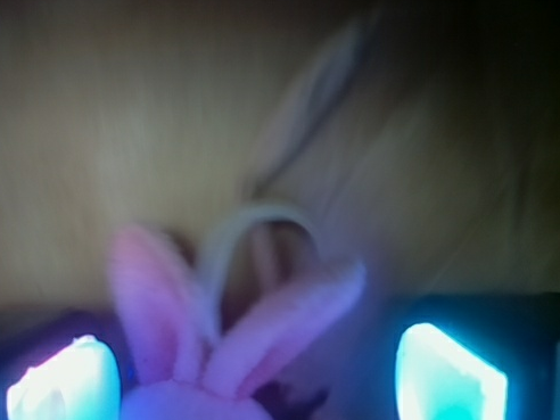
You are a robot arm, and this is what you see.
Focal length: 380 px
Input: If each half of the frame held a separate inventory, which half's inventory, right or left, would contain the pale pink ear at [151, 282]?
Output: left
Input: If y grows downward from the top of the photo, does the pale pink ear at [151, 282] have a bigger y than the bunny at [203, 402]?
Output: no
Input: If the pale pink ear at [151, 282] were knocked straight sideways toward the farther of the photo's left and right edges, which edge would it head for, right or left?
Output: right
